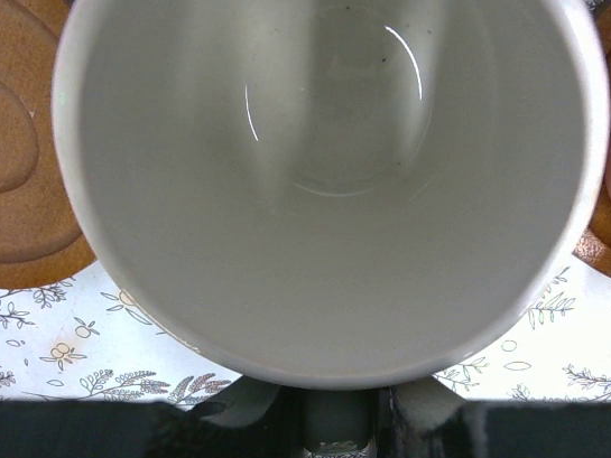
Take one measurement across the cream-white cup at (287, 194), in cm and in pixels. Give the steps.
Actual size ≈ 8.4 cm
Edges: (68, 194), (596, 194)
Apparent size = 596 - 68 = 528 px
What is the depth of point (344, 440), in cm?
9.8
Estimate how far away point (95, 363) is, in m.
0.185
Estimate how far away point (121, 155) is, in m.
0.077
